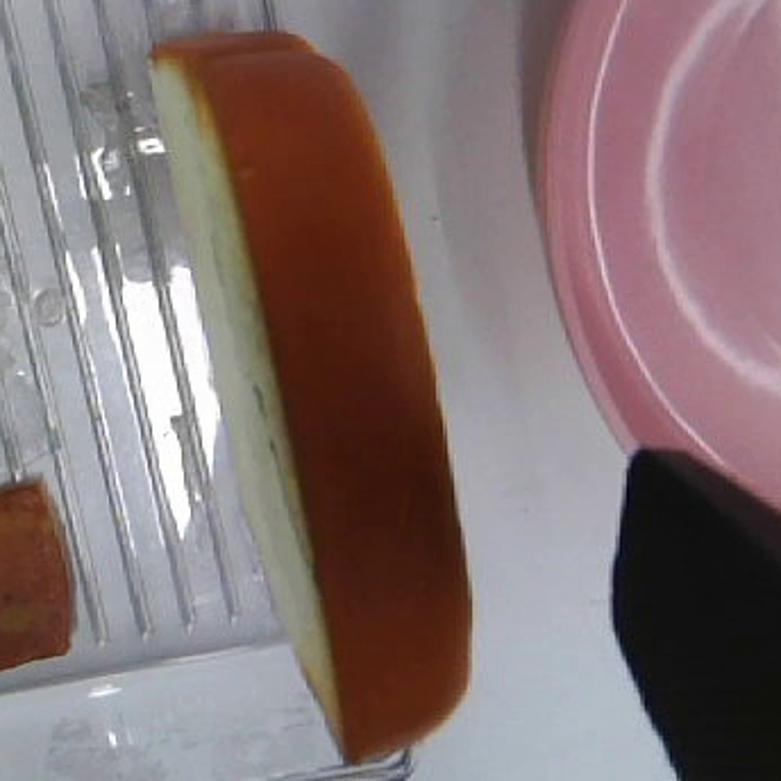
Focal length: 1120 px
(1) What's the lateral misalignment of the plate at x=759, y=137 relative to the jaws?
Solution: 11.6 cm to the right.
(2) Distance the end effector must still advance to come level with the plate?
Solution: About 14.1 cm.
